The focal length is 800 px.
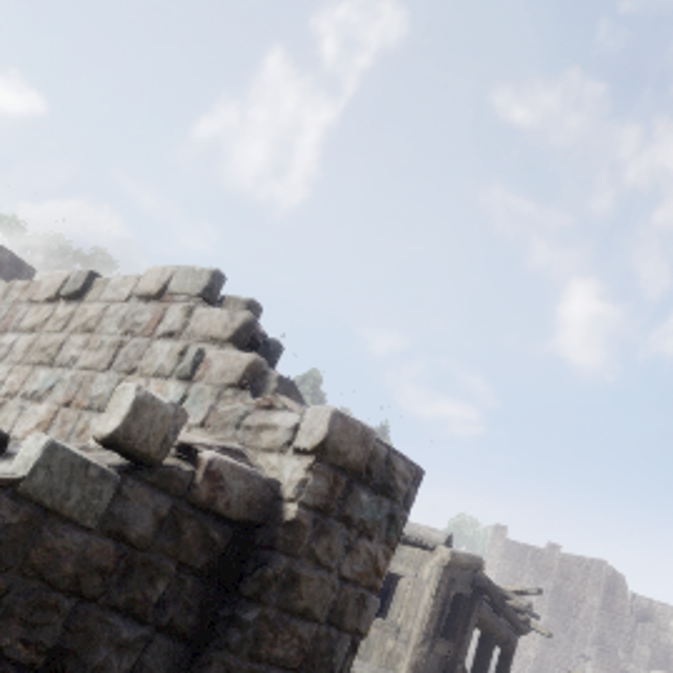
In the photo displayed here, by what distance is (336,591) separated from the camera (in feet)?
20.2

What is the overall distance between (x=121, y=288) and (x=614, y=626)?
6627 cm

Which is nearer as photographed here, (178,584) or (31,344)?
(178,584)

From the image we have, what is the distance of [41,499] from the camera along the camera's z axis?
15.9 ft

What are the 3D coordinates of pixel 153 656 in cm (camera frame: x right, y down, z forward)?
(-111, 209, 540)

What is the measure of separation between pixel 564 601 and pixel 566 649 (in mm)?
3865

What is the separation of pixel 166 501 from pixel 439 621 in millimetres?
12318

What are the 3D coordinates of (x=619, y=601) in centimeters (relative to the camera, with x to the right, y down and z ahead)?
(2469, 2324, 6545)

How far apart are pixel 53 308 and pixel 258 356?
3.55 meters

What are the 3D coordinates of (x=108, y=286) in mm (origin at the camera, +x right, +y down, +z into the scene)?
(-2421, -516, 9595)

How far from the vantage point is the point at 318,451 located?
19.7 ft

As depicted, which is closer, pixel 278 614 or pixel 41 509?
pixel 41 509

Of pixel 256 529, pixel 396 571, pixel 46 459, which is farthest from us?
pixel 396 571

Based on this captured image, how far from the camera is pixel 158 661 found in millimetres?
5428

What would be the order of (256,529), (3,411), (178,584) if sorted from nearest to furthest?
(178,584) → (256,529) → (3,411)

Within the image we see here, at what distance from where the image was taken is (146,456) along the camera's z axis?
5285 millimetres

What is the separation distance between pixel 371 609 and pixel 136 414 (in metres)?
2.58

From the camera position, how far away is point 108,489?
514 cm

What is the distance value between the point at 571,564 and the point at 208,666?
67.9 m

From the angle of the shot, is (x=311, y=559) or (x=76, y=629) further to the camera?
(x=311, y=559)

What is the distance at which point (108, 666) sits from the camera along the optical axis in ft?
17.0

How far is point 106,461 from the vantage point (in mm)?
5406

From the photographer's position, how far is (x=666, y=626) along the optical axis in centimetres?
7247
